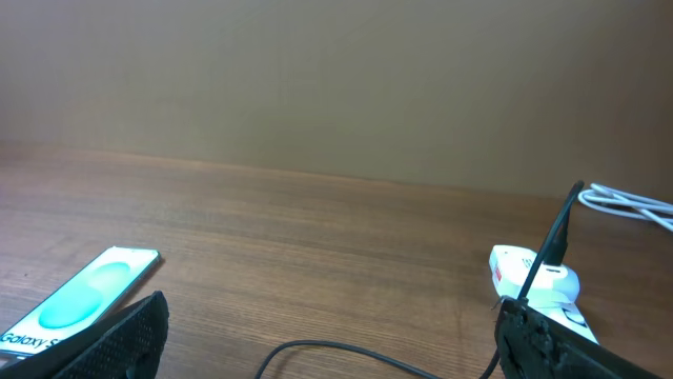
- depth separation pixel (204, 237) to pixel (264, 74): 14.5cm.
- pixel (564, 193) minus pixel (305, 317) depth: 25.6cm.
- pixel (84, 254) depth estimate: 40.7cm.
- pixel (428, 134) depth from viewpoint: 58.7cm.
